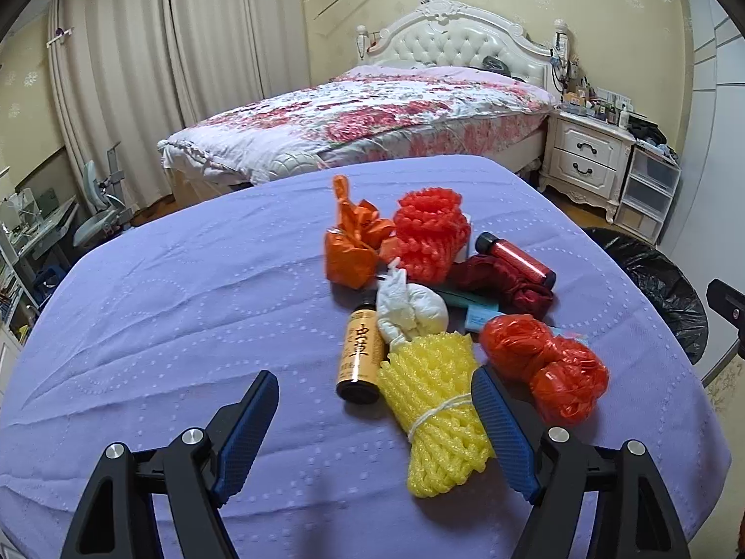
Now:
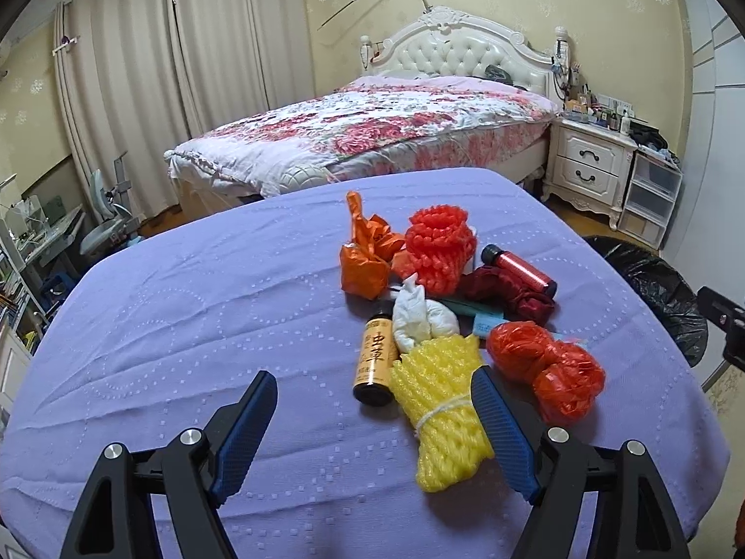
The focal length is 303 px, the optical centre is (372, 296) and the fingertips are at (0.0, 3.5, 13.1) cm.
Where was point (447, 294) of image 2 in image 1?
[437, 282]
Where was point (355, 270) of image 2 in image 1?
[340, 258]
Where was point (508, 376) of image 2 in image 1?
[504, 373]
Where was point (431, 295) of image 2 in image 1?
[418, 281]
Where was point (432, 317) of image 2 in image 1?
[415, 301]
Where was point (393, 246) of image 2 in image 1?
[381, 232]
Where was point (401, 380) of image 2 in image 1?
[395, 378]
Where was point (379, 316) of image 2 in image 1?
[364, 307]
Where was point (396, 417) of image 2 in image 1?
[381, 416]
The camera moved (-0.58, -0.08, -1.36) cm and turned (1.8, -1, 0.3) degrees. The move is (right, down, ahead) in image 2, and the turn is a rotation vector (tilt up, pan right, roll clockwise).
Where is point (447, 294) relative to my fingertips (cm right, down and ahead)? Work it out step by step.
Same point in image 1: (437, 282)
Lens distortion: small
Without the rotation = (437, 282) rotated by (-1.8, 1, -0.3) degrees = (442, 291)
Shift in x = 442 - 447 = -5 px, too small to triangulate
Depth by eye: about 19.4 cm
Right of the camera = (x - centre x) * depth / focal length = (447 - 372) * 19.4 / 303 = 4.8 cm
Down from the camera = (y - centre y) * depth / focal length = (294 - 296) * 19.4 / 303 = -0.1 cm
Offset = (right, down, depth) - fingertips = (4.8, -0.1, 19.4) - (0.0, 3.5, 13.1) = (4.8, -3.6, 6.3) cm
Would the fingertips close on that exact spot? no
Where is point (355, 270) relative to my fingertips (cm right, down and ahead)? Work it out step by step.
Same point in image 1: (340, 258)
Lens distortion: small
Without the rotation = (340, 258) rotated by (-1.8, 1, -0.3) degrees = (345, 268)
Shift in x = 345 - 355 = -10 px
Pixels from centre = 345 - 372 = -27 px
Depth = (focal length * move right - pixels from centre * move ahead) / shift = (303 * (-0.58) - (-27) * (-1.36)) / (-10) = (-175.74 - 36.72) / (-10) = -212.46 / (-10) = 21.2 cm
Right of the camera = (x - centre x) * depth / focal length = (355 - 372) * 21.2 / 303 = -1.2 cm
Down from the camera = (y - centre y) * depth / focal length = (270 - 296) * 21.2 / 303 = -1.8 cm
Offset = (right, down, depth) - fingertips = (-1.2, -1.8, 21.2) - (0.0, 3.5, 13.1) = (-1.2, -5.3, 8.1) cm
Would the fingertips close on that exact spot? no
